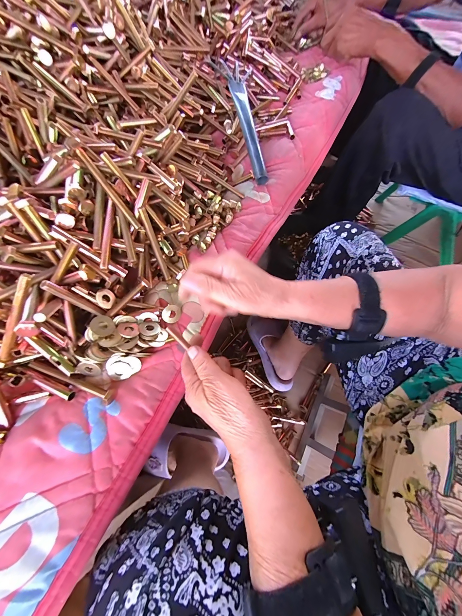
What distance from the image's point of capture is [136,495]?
45.5 cm

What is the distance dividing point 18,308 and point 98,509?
8.32 inches

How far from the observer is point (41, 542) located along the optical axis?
0.675 feet

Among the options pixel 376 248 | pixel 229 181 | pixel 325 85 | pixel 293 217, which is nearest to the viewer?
pixel 376 248

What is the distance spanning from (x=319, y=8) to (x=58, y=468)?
3.478 ft

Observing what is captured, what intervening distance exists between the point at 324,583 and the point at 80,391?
271 millimetres

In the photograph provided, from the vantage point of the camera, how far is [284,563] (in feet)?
0.542

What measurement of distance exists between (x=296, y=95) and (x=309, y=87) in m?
0.061

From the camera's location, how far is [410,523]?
20.4cm

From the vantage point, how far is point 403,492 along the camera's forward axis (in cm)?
22.7

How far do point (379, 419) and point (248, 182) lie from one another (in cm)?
43.9

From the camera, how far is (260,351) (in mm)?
698

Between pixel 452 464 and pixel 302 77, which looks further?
pixel 302 77

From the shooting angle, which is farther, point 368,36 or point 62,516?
point 368,36

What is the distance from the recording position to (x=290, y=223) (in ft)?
2.697

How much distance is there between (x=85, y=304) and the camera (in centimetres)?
26.5

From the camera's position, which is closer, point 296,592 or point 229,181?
point 296,592

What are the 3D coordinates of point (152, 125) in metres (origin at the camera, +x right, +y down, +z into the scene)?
(-0.125, -0.292, 0.376)

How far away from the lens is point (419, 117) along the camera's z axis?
0.490m

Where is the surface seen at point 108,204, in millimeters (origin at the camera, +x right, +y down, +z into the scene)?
(-145, -123, 278)

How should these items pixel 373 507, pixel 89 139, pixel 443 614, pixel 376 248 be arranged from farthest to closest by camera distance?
pixel 376 248, pixel 89 139, pixel 373 507, pixel 443 614

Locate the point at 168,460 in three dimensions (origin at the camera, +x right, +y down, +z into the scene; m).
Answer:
(-0.130, 0.318, 0.490)

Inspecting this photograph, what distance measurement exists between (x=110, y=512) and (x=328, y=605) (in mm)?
202
